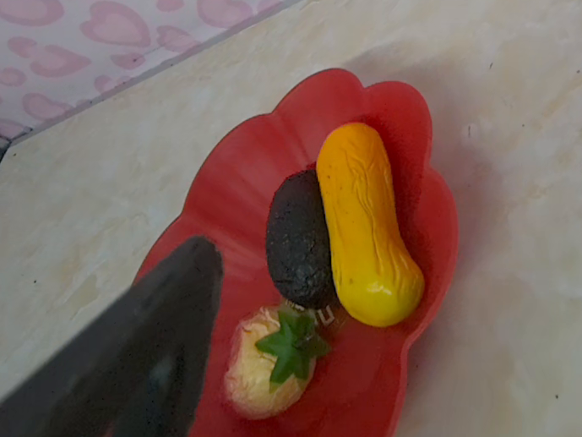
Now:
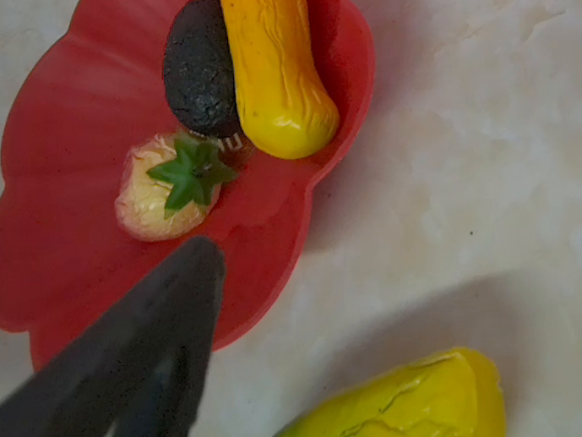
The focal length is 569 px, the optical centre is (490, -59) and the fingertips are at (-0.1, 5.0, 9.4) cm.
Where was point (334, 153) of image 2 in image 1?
[422, 318]
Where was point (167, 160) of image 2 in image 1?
[272, 332]
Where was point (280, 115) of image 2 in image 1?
[373, 281]
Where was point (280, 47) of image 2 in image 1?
[371, 215]
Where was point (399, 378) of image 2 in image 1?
out of view
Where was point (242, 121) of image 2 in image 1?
[338, 289]
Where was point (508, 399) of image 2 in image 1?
out of view
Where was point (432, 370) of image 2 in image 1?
out of view
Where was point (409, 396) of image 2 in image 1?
out of view
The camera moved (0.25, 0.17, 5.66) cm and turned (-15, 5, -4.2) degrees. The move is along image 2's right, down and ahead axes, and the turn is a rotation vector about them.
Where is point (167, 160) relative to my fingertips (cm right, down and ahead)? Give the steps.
Same point in image 1: (272, 332)
Lens distortion: small
With the camera's turn undone = (272, 332) rotated by (15, -5, 4.2) degrees = (224, 136)
Shift in x = 224 - 167 = 57 px
Pixels from centre = 224 - 490 = -266 px
Depth = (focal length * move right - pixels from centre * move ahead) / shift = (569 * 0.25 - (-266) * 5.66) / 57 = (142.25 - (-1505.56)) / 57 = 1647.81 / 57 = 28.9 cm
Right of the camera: about -16.4 cm
Down from the camera: about 10.4 cm
From the fingertips = (right, down, depth) - fingertips = (-16.4, 10.4, 28.9) - (-0.1, 5.0, 9.4) = (-16.3, 5.4, 19.5) cm
Would the fingertips close on that exact spot? no
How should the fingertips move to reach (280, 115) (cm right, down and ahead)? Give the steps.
Same point in image 1: (373, 281)
Lens distortion: small
With the camera's turn undone = (373, 281) rotated by (15, -5, 4.2) degrees = (318, 98)
Shift in x = 318 - 280 = 38 px
Pixels from centre = 318 - 490 = -172 px
Depth = (focal length * move right - pixels from centre * move ahead) / shift = (569 * 0.25 - (-172) * 5.66) / 38 = (142.25 - (-973.52)) / 38 = 1115.77 / 38 = 29.4 cm
Right of the camera: about -10.9 cm
Down from the camera: about 8.4 cm
From the fingertips = (right, down, depth) - fingertips = (-10.9, 8.4, 29.4) - (-0.1, 5.0, 9.4) = (-10.8, 3.4, 20.0) cm
Would the fingertips close on that exact spot? no
